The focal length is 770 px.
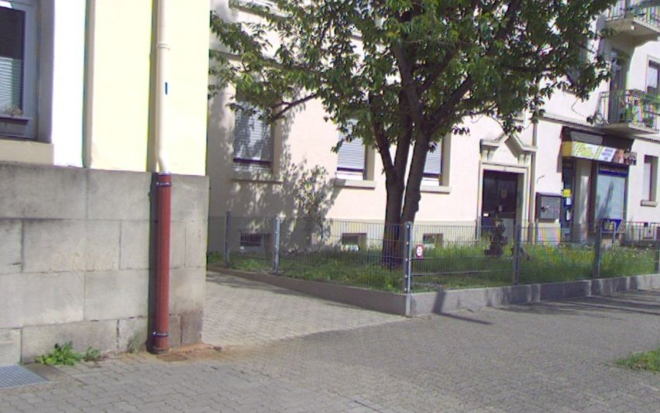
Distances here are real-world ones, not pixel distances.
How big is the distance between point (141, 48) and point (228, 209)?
221 inches

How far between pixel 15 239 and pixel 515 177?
18.4 m

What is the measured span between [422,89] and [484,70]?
1.54m

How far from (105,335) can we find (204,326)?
1.65 metres

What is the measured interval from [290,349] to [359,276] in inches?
141

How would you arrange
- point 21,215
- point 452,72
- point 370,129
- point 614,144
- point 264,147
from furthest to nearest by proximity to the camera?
point 614,144 > point 264,147 > point 370,129 > point 452,72 > point 21,215

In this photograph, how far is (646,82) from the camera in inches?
1076

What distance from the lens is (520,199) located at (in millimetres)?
22522

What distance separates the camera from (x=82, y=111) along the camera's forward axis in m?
6.48

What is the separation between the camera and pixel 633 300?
12.3 m

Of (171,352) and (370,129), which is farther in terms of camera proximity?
(370,129)

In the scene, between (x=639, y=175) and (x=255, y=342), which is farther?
(x=639, y=175)

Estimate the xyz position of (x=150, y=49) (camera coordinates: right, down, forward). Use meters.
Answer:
(-1.59, -1.33, 6.81)

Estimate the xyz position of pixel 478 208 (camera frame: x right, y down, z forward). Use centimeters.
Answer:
(397, 4, 2070)

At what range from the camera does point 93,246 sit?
21.0 ft

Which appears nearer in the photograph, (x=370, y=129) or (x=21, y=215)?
(x=21, y=215)

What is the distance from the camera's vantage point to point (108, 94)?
6527mm

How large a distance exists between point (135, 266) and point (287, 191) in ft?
30.7

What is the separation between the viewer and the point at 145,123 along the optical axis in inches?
268

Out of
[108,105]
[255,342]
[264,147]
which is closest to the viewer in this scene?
[108,105]

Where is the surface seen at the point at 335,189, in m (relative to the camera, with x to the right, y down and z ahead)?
(0.11, -0.35, 16.95)

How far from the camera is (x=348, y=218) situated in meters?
17.2

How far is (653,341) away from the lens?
863 cm
